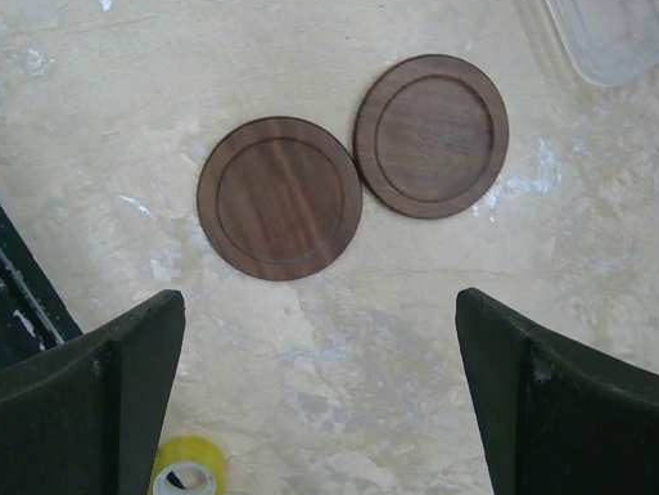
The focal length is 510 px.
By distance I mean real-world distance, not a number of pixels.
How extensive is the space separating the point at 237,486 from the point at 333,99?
9.61 inches

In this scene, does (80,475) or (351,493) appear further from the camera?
(351,493)

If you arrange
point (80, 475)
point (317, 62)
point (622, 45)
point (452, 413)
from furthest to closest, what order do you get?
1. point (452, 413)
2. point (622, 45)
3. point (317, 62)
4. point (80, 475)

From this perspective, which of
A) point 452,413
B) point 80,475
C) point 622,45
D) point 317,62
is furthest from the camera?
point 452,413

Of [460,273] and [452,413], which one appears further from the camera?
[452,413]

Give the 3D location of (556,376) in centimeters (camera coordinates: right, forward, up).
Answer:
(3.9, 8.6, -2.2)

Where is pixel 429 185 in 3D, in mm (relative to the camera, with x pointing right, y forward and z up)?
(57, 286, 35)

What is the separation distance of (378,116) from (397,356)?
0.479 feet

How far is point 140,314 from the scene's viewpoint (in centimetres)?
11.9

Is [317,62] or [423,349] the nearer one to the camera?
[317,62]

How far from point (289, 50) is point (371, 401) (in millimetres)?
214

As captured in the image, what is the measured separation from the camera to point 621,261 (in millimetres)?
325

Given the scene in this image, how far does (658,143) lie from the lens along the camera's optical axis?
1.016 ft

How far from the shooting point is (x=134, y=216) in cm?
27.0

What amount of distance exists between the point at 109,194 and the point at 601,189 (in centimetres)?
28.8

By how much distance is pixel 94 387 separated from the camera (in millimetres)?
92

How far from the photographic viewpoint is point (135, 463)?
0.111m

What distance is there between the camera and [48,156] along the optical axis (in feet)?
0.839

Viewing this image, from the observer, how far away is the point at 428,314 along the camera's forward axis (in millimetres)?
312

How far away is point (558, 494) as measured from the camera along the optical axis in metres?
0.087

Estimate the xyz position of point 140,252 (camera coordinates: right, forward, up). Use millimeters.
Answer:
(-104, 275, -3)

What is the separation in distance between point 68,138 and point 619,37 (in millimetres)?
310

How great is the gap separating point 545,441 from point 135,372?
85 millimetres
